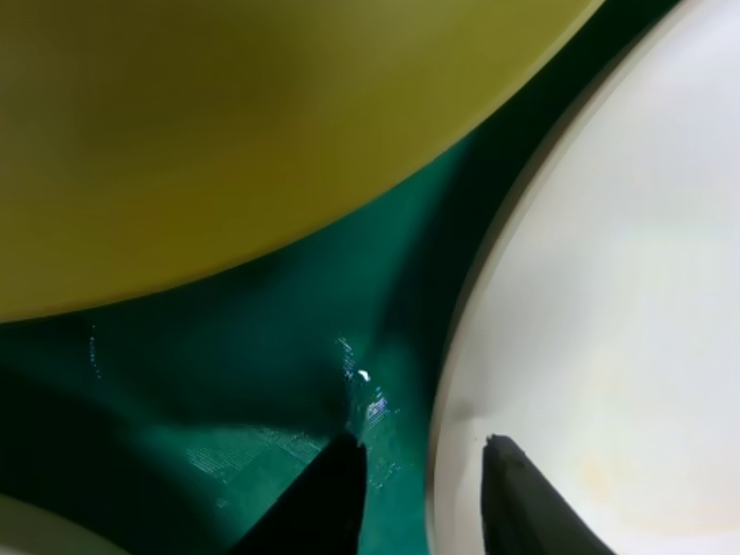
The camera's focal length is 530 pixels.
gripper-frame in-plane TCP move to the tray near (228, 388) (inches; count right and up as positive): -1.3, 0.5
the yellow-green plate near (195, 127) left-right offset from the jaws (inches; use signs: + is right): -1.2
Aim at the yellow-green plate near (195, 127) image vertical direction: up
